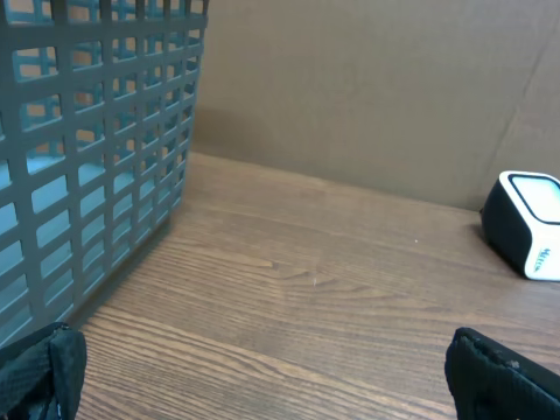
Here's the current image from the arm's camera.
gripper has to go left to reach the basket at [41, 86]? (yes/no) Yes.
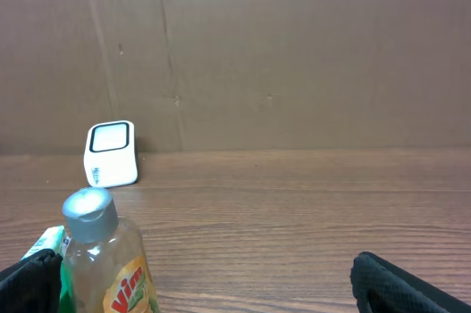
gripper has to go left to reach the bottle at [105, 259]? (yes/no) Yes.
